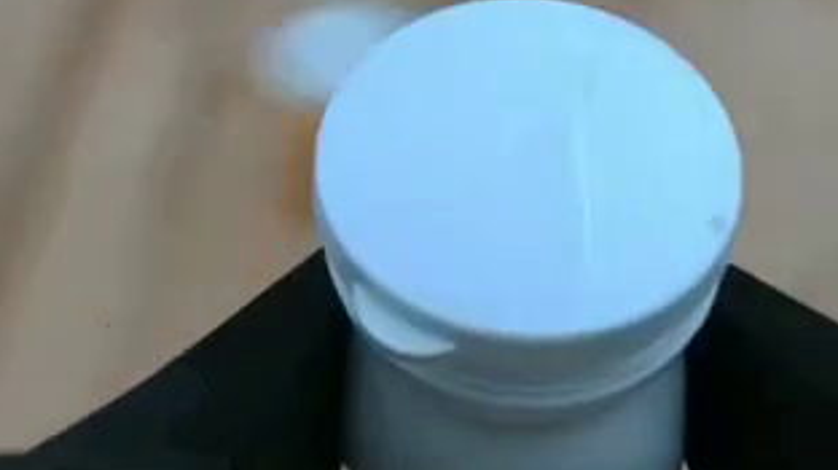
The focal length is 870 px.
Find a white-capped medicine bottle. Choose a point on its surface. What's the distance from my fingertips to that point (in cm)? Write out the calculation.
Where the fingertips would meet: pixel (499, 277), depth ≈ 10.9 cm
White-capped medicine bottle: pixel (533, 181), depth ≈ 7.4 cm
Forward = object depth - fingertip depth = 7.4 - 10.9 = -3.5 cm
Right of the fingertips ≈ 0.0 cm
Down from the fingertips ≈ -1.4 cm
Straight-line distance = √(forward² + right² + down²) = √((-3.5)² + 0.0² + (-1.4)²) = 3.8 cm
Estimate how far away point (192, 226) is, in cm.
30.6
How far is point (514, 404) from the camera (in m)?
0.074
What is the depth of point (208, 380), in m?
0.069
